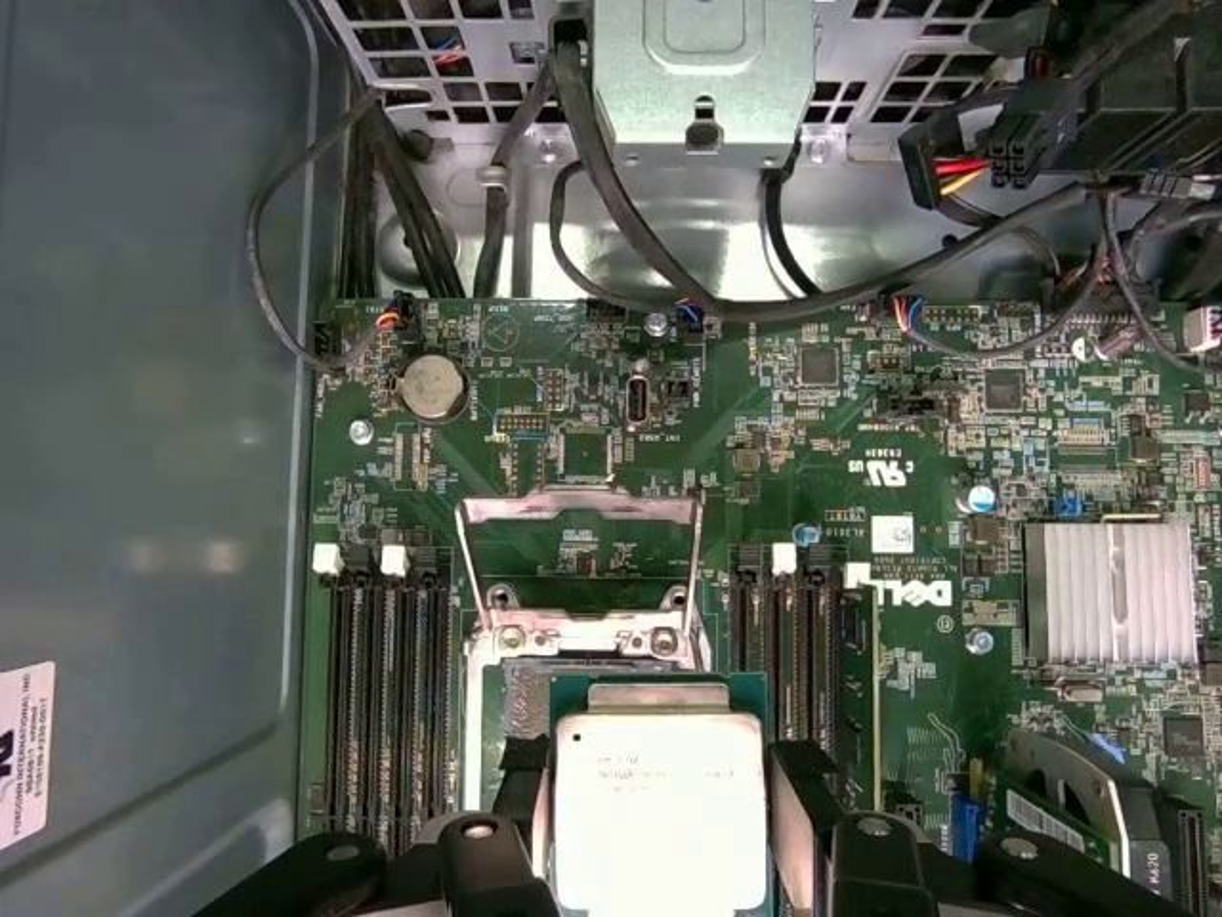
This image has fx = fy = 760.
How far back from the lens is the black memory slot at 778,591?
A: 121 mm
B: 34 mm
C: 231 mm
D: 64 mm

C: 231 mm

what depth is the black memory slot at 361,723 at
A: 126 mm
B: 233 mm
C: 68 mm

B: 233 mm

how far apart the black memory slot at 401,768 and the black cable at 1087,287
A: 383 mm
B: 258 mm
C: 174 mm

B: 258 mm

